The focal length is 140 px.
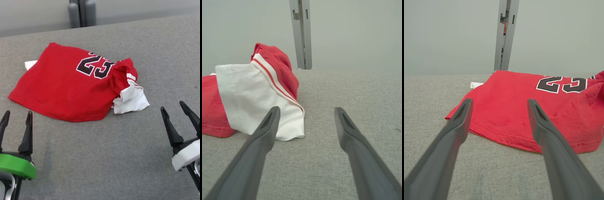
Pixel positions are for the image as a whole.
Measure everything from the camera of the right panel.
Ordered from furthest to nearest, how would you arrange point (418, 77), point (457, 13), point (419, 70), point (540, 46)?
point (540, 46), point (419, 70), point (457, 13), point (418, 77)

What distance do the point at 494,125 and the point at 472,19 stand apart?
1.615ft

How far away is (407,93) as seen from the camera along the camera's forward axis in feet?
0.865

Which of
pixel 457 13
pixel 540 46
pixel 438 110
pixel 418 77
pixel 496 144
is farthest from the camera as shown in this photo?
pixel 540 46

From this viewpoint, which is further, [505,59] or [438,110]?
[505,59]

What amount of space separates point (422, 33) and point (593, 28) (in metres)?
0.824

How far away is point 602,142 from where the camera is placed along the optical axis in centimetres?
22.9

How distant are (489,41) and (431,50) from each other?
0.830ft

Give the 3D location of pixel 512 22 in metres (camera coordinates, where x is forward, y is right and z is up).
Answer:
(0.576, 0.037, 0.338)

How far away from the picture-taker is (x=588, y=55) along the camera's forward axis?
80.3 centimetres

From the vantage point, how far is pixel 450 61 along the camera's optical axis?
1.960ft

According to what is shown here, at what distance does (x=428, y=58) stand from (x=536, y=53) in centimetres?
51.8

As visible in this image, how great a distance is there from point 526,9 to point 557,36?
221 millimetres

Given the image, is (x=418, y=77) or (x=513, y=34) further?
(x=513, y=34)

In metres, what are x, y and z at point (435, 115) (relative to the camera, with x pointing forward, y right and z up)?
(0.226, -0.117, -0.026)

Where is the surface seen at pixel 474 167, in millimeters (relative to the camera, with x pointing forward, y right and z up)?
(169, -37, -85)

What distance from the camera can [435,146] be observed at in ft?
0.211

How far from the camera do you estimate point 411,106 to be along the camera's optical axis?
9.27 inches

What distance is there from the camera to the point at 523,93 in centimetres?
27.3

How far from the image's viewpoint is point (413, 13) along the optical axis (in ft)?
1.496

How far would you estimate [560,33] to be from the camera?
672 millimetres

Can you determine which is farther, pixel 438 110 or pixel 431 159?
pixel 438 110

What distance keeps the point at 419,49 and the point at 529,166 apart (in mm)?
598
